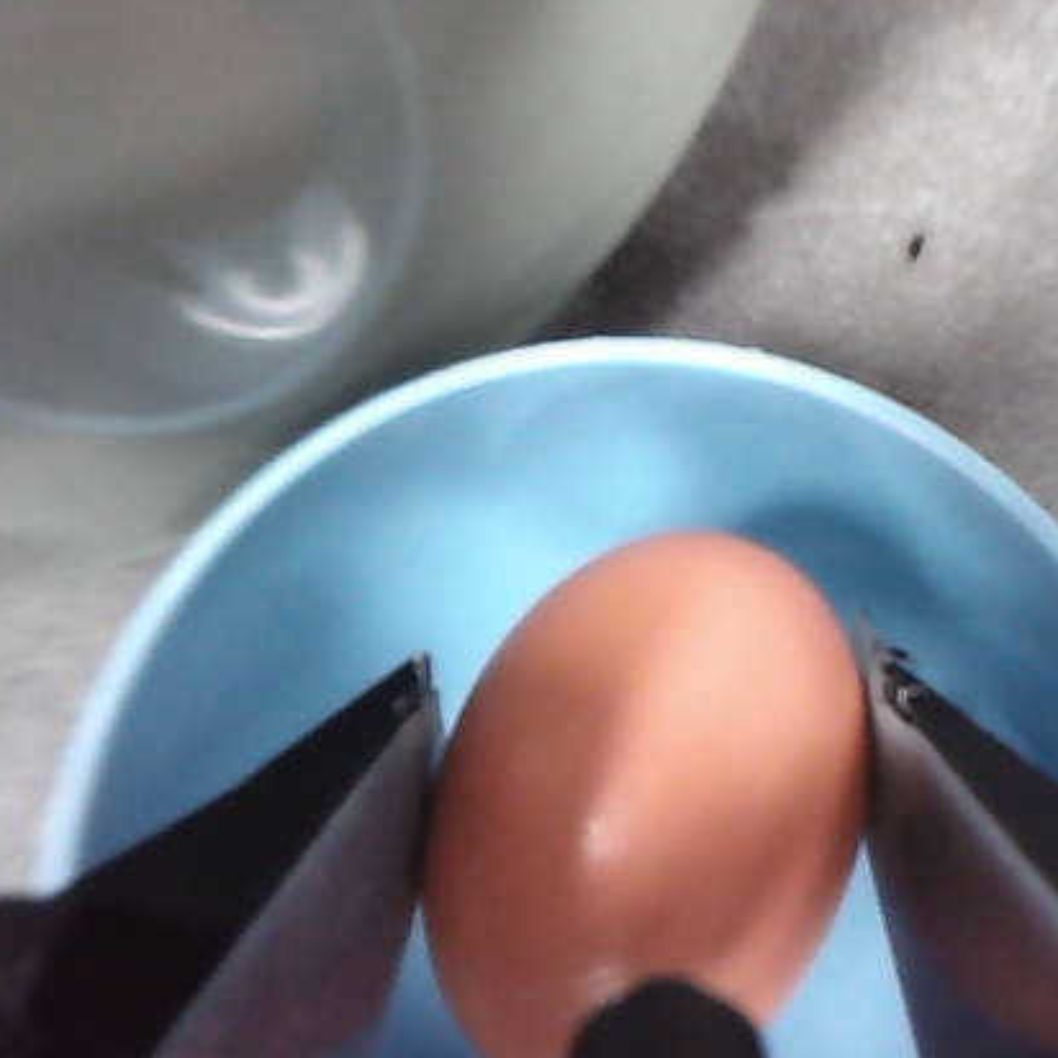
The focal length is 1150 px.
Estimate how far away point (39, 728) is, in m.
0.183
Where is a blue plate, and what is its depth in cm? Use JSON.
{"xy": [399, 535], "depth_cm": 14.5}
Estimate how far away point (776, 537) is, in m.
0.153
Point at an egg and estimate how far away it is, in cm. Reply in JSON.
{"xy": [656, 784], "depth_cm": 10.0}
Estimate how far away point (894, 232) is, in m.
0.185
